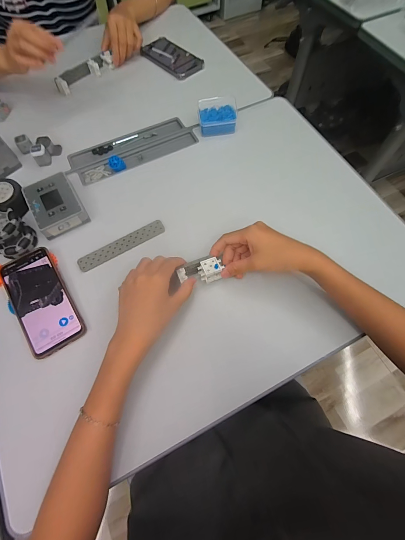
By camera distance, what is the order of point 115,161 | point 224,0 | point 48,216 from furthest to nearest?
point 224,0 → point 115,161 → point 48,216

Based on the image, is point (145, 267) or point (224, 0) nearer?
point (145, 267)

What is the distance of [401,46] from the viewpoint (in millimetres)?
662

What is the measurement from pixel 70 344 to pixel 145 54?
2.261ft

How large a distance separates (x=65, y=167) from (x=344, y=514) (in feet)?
2.09

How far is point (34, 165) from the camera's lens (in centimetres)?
51.8

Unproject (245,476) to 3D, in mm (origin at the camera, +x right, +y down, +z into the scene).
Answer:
(62, 296, 381)

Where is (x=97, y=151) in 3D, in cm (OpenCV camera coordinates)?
(-21.1, -23.8, 53.3)

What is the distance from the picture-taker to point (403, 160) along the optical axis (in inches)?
37.83

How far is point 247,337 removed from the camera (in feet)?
1.33

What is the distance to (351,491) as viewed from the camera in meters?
0.27

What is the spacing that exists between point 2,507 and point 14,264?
309 millimetres

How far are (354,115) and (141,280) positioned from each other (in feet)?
4.47

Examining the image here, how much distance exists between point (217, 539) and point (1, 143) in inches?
26.75

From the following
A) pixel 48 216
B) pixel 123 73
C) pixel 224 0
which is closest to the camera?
pixel 48 216

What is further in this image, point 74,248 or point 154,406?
point 74,248

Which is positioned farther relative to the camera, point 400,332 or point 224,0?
point 224,0

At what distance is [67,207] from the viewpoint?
1.437 ft

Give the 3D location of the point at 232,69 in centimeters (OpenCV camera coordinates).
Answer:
(7.1, -47.4, 62.7)

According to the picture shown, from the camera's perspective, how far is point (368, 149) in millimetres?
1216

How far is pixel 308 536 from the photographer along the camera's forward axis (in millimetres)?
247

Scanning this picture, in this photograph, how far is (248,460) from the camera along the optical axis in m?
0.40

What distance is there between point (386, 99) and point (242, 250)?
1.14 m
